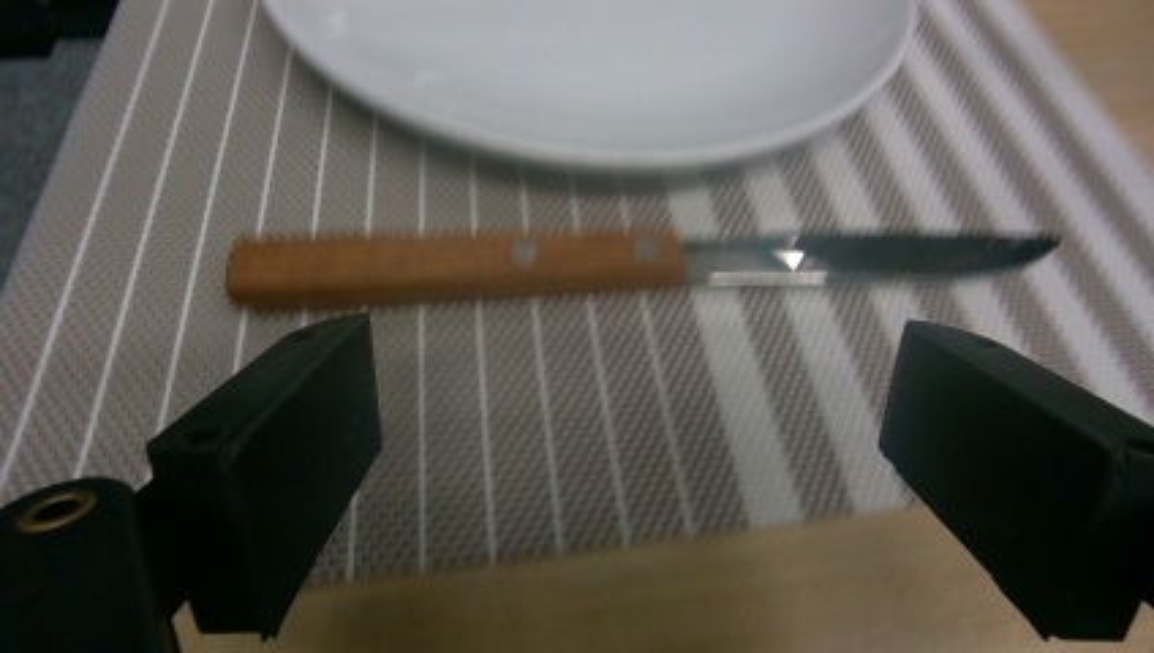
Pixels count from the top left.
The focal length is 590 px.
Q: checking depth order, the striped placemat or the white plate nearer the camera? Answer in a sentence.
A: Comparing the striped placemat and the white plate, the smaller distance from the camera belongs to the striped placemat.
Q: would the wooden-handled knife be more than 3 centimetres across
(yes/no)
A: no
Q: If you measured the wooden-handled knife with a tape, what would you get along its longest side (cm)? Roughly is fine. Answer in a sentence.
A: From one end to the other, the wooden-handled knife is roughly 20 centimetres.
Q: What is the true 3D distance from the white plate at x=600, y=66 to the striped placemat at x=572, y=420 (cm)? Roughly is fine. Answer in a sentence.
A: The segment joining the white plate and the striped placemat has a length of 11 centimetres.
